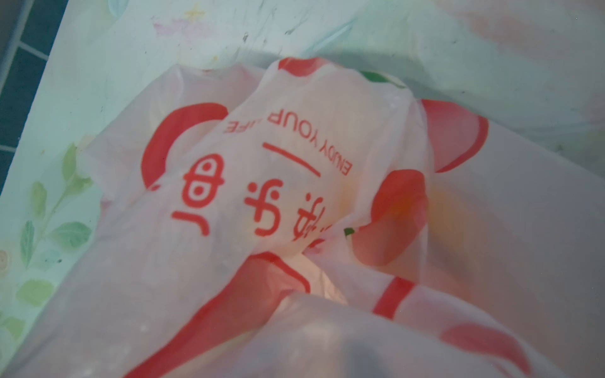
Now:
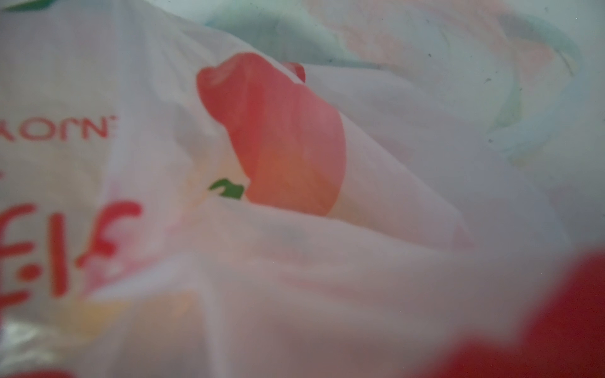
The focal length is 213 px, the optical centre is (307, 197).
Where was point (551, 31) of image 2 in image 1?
out of view
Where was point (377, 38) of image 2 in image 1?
[503, 20]
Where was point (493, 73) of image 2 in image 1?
out of view
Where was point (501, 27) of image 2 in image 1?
out of view
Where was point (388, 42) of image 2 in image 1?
[513, 22]
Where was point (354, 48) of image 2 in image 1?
[479, 30]
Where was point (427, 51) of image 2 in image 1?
[552, 28]
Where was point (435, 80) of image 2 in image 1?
[560, 53]
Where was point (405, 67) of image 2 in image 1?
[529, 43]
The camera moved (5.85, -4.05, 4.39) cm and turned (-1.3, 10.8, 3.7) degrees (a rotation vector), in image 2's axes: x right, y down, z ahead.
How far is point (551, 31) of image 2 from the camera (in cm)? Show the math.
Match in image 1: out of view, so can't triangulate
Depth by eye ≈ 12.8 cm
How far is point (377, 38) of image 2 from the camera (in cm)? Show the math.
Match in image 1: (503, 20)
Lens distortion: small, but non-square pixels can throw off triangulation
Depth by eye ≈ 12.9 cm
